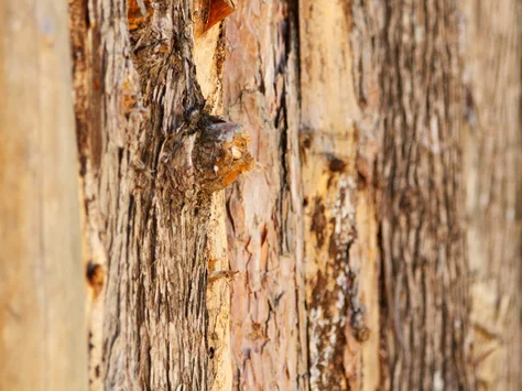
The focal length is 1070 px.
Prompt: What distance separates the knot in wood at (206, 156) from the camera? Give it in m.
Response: about 0.651 m

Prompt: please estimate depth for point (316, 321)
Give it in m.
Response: about 0.834 m

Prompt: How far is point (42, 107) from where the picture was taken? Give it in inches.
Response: about 20.9 in

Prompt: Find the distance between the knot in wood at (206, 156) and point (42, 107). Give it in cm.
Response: about 14.9 cm

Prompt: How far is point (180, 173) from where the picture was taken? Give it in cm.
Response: about 64.3 cm

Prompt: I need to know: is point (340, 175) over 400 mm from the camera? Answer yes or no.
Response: yes

